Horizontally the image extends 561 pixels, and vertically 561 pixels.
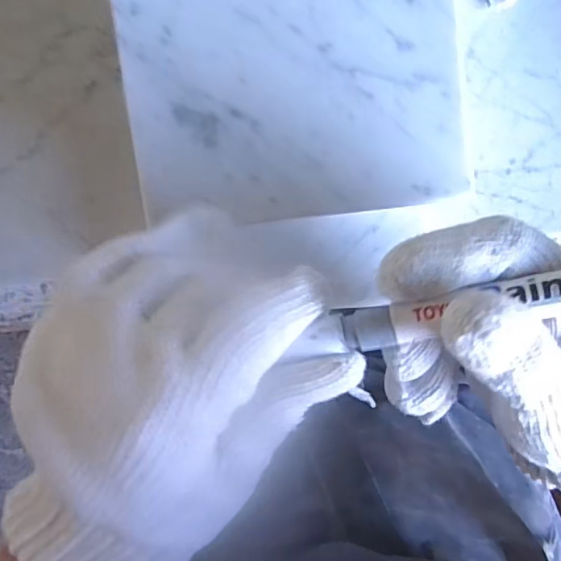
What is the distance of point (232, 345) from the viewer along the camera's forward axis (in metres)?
0.17

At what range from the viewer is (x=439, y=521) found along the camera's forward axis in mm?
313

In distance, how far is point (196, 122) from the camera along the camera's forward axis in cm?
25.8

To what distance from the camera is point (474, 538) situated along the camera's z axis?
30.8 centimetres

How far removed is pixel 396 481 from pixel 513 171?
0.21m

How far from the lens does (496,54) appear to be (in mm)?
346

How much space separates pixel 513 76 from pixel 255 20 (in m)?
0.19

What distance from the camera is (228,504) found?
20.0cm

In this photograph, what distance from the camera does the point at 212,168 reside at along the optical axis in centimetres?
25.9

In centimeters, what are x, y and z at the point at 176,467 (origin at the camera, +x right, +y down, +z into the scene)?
(-3.0, 5.8, 17.7)

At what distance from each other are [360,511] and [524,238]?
20.6 centimetres

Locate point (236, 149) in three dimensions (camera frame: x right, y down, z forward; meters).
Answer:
(-0.017, -0.059, 0.257)

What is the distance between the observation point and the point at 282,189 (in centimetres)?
25.8

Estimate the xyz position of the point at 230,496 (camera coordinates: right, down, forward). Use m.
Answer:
(-0.016, 0.078, 0.200)

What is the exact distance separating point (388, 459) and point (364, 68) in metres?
0.23

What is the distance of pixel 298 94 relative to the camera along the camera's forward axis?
0.25 m
